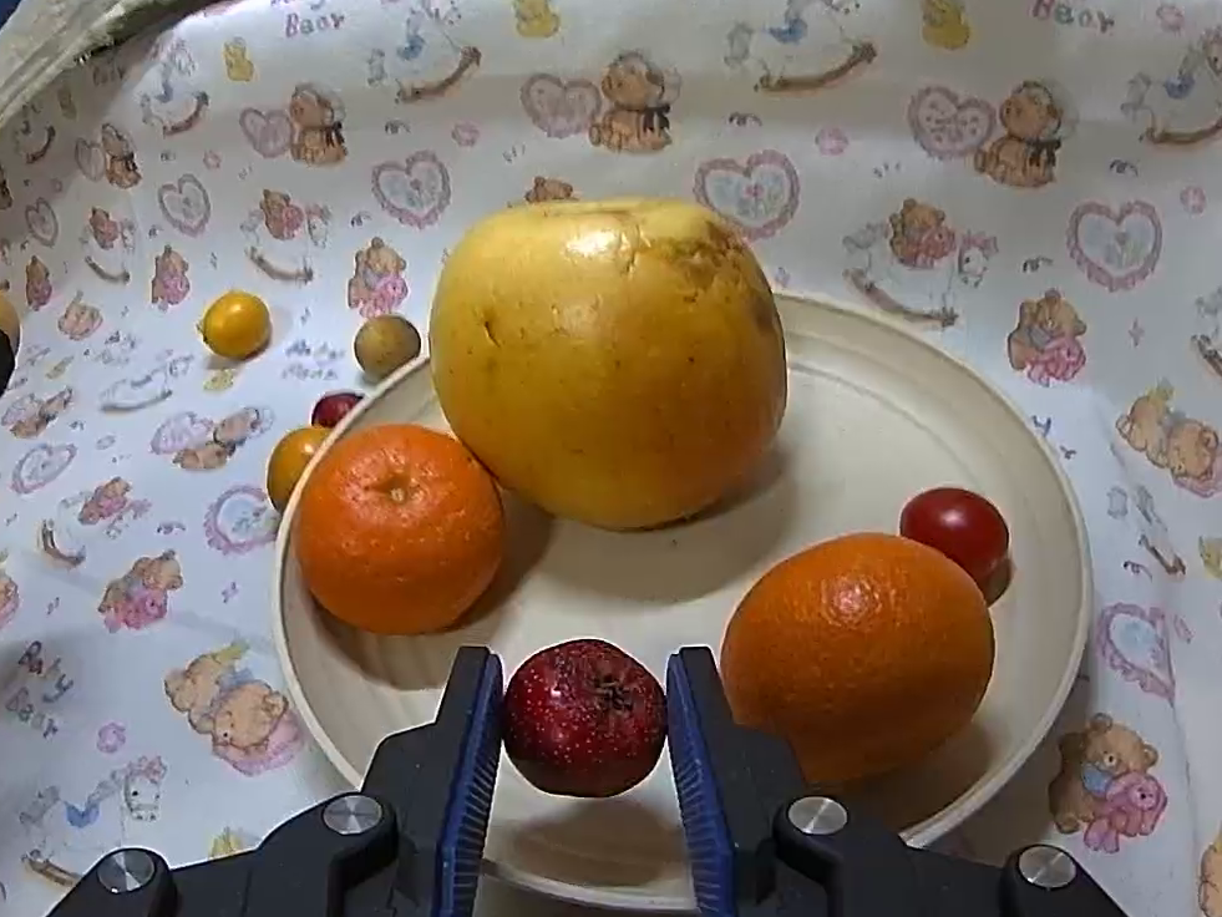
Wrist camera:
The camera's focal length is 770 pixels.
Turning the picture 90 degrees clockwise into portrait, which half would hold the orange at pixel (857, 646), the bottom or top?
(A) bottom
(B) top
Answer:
(A)
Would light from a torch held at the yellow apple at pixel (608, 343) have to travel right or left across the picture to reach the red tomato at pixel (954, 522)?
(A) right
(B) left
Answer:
(A)
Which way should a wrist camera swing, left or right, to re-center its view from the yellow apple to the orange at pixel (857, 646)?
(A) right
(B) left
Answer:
(A)
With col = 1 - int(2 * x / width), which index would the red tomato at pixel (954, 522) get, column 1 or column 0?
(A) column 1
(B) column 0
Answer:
(B)
